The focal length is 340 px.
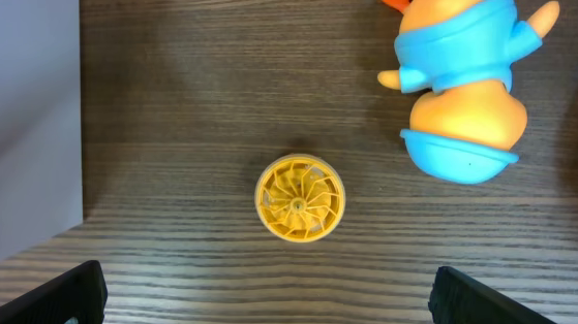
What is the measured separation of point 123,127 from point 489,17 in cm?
21.2

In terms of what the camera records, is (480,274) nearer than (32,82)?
No

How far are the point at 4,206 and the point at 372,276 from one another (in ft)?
0.705

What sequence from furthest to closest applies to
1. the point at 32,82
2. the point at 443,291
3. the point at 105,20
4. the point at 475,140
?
the point at 105,20
the point at 32,82
the point at 475,140
the point at 443,291

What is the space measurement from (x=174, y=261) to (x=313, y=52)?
166 millimetres

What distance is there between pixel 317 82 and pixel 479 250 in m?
0.143

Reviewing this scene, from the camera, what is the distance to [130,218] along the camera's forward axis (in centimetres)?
22.5

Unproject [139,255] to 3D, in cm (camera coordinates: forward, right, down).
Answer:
(22.8, -10.4, 6.5)

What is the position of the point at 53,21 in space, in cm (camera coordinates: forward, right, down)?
(18.9, -13.9, -8.3)

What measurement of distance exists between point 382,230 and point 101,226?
0.189 metres

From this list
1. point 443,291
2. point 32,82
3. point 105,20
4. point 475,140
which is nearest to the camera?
point 443,291

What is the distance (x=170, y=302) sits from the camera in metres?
0.231

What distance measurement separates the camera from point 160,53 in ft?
0.685

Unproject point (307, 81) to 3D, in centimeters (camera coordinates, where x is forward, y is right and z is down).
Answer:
(20.5, 1.1, -5.0)

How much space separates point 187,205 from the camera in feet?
0.724

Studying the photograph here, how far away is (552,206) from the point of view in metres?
0.204

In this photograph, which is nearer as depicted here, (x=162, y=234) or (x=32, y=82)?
(x=32, y=82)

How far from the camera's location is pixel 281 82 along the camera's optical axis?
20.6 cm

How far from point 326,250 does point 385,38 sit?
0.135 meters

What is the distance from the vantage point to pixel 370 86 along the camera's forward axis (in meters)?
0.202

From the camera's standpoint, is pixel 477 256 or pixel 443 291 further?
pixel 477 256

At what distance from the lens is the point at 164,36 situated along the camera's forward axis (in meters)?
0.207

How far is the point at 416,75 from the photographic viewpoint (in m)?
0.172
